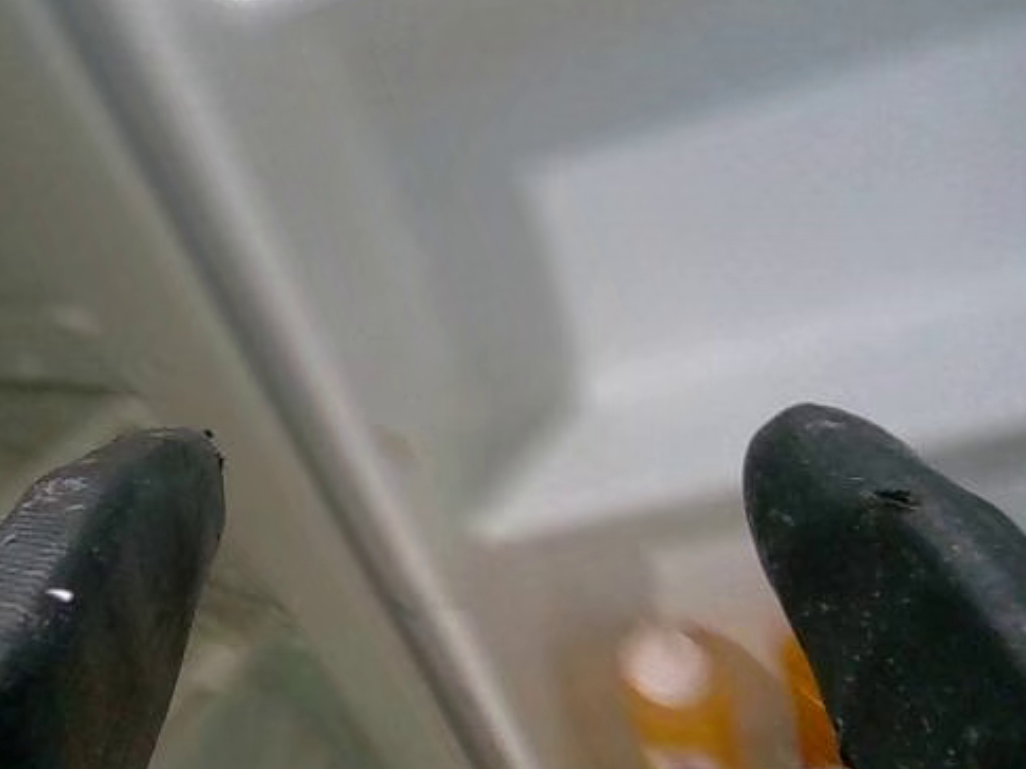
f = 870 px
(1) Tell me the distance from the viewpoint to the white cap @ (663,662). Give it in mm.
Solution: 451
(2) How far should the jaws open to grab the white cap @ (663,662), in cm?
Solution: 4.6
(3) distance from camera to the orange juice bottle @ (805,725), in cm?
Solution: 45.8
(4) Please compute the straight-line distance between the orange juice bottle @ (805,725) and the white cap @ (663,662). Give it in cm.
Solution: 8.6
